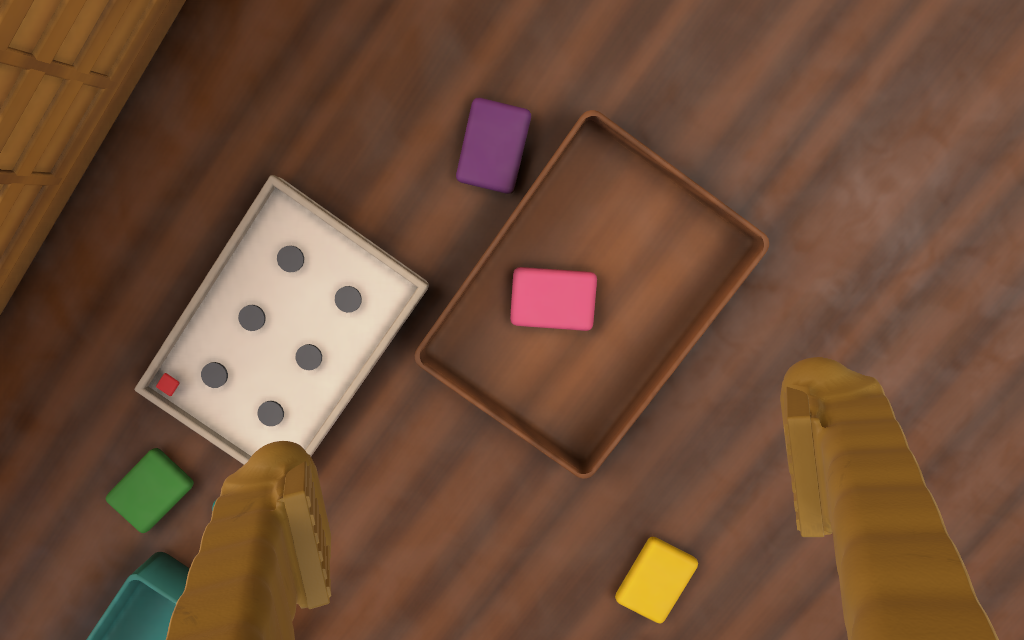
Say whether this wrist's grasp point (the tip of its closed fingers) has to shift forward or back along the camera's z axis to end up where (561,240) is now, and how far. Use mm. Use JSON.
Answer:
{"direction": "forward", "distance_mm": 316}

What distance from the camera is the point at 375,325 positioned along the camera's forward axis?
55.6cm

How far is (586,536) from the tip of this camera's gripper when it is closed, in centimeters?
38.3

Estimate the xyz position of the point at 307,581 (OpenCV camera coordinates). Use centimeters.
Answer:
(-5.4, 6.9, 19.4)

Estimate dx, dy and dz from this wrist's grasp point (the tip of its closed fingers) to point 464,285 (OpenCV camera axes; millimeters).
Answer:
(-45, -69, 294)

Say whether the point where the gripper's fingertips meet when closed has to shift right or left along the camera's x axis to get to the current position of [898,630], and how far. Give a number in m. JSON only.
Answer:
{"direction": "right", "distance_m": 0.040}

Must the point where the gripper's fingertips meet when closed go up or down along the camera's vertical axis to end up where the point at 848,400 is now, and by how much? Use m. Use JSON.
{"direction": "up", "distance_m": 0.023}

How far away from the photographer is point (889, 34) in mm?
517

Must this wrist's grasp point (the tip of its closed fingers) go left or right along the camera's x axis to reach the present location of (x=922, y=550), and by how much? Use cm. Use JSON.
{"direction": "right", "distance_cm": 5.4}

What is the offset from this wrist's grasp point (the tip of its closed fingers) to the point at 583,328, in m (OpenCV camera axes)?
(0.041, -0.038, 0.314)

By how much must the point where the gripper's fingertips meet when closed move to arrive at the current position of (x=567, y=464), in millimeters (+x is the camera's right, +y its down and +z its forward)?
(29, 63, 313)

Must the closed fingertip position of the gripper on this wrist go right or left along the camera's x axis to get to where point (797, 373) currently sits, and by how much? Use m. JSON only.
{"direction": "right", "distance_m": 0.069}

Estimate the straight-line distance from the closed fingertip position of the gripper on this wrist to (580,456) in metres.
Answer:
0.348

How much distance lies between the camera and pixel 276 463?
0.214 metres

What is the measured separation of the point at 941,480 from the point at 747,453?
15.0 cm

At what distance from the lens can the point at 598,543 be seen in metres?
0.587

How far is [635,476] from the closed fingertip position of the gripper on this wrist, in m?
0.366

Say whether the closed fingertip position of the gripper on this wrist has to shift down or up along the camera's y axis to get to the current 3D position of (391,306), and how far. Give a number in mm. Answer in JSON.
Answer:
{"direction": "up", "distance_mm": 54}

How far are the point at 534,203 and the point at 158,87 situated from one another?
0.292 metres

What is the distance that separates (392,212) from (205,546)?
1.320ft
